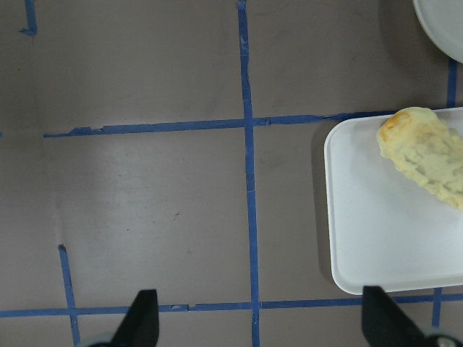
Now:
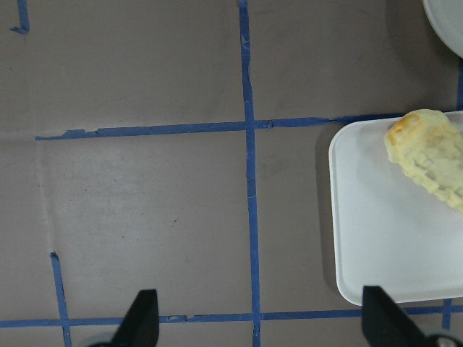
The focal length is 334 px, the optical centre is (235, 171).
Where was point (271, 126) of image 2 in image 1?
[269, 123]
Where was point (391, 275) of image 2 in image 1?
[384, 265]
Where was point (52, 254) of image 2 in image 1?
[60, 246]
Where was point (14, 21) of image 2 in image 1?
[23, 23]
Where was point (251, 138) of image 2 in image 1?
[250, 135]
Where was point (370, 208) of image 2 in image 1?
[364, 201]
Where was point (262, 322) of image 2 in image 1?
[261, 310]
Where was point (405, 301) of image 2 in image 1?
[397, 290]
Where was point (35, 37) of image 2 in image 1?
[42, 38]
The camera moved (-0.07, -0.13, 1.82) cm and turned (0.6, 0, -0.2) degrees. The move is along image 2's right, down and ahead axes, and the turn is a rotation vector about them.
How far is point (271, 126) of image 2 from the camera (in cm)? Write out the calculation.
In image 1: (269, 123)
Lens distortion: small
Corrected for the turn = (269, 123) rotated by (-0.6, 0, 0.2) degrees = (269, 127)
Disparity in x = 269 - 271 = -2 px, too small to triangulate
Depth ≈ 38.2 cm
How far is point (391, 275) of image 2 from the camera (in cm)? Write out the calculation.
In image 1: (384, 265)
Lens distortion: small
Corrected for the turn = (384, 265) rotated by (-0.6, 0, 0.2) degrees = (384, 269)
Disparity in x = 384 - 391 = -7 px, too small to triangulate
Depth ≈ 40.7 cm
